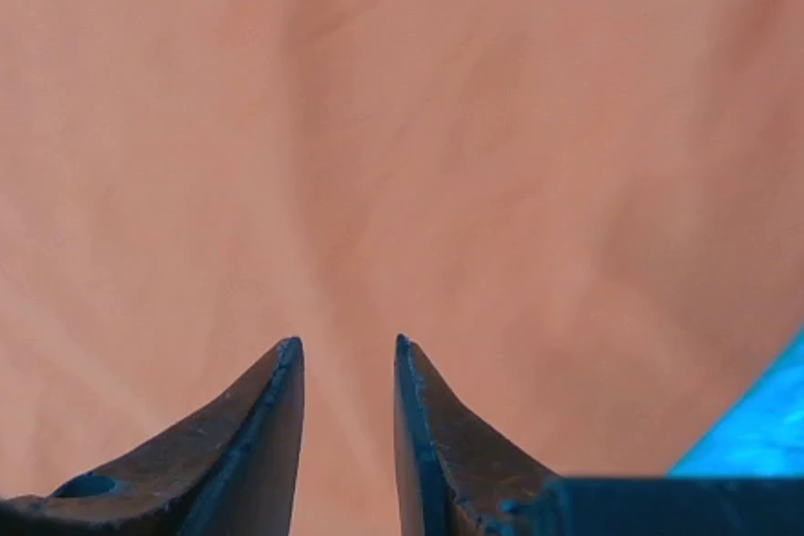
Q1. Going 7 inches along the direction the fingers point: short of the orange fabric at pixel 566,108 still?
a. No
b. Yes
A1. a

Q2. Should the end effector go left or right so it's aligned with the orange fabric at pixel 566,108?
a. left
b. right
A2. b

